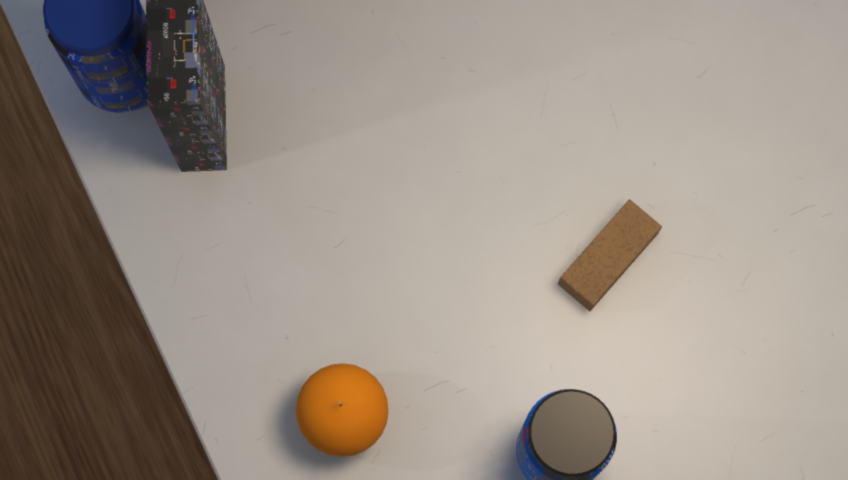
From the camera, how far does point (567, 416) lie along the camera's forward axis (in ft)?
4.281

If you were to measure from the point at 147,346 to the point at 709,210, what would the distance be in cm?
83.7

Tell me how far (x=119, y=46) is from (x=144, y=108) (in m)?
0.136

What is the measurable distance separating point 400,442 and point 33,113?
0.897 m

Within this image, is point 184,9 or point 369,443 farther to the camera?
point 369,443

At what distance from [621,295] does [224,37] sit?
373 mm

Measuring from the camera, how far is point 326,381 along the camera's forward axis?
1375mm

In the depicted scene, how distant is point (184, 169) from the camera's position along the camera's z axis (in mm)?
1460

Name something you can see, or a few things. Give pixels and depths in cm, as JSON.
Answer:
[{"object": "jar", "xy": [566, 437], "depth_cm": 130.2}]

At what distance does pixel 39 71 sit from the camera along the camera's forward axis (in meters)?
1.485

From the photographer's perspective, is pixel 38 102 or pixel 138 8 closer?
pixel 138 8

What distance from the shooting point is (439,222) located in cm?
146.0

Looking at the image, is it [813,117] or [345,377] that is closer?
[345,377]

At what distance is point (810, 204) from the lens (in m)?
1.464

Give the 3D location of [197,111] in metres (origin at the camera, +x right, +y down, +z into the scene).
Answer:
(-0.157, -0.089, 1.308)

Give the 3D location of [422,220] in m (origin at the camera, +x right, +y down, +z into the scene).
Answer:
(-0.001, -0.015, 1.461)

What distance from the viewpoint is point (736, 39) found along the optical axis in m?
1.493

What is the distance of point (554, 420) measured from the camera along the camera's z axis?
130.4 cm
